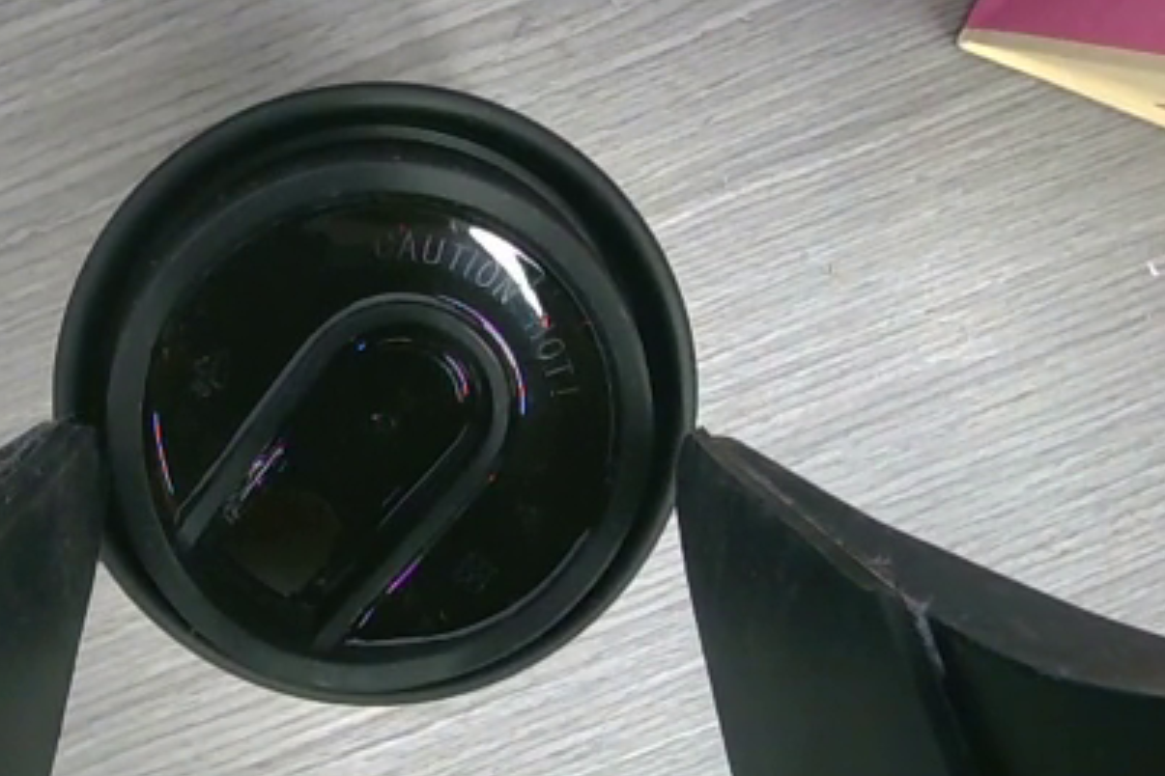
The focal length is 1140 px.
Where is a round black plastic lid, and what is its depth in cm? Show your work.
Pixel: (369, 374)
Opposite edges: (288, 98), (472, 684)
Apparent size = sqrt((472 - 288)^2 + (684 - 98)^2) = 614 px
Actual size ≈ 8.2 cm
Depth = focal length * actual size / apparent size = 1140 * 8.2 / 614 = 15.2 cm
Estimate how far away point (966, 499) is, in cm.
26.4
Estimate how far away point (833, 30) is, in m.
0.24
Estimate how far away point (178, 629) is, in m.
0.15
